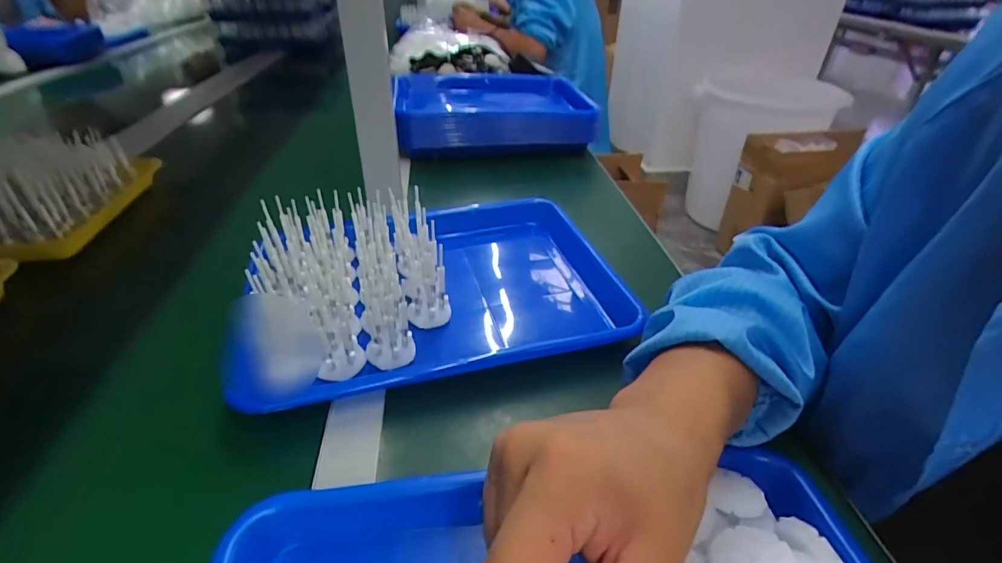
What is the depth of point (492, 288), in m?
0.405
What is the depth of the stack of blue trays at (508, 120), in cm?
83.7
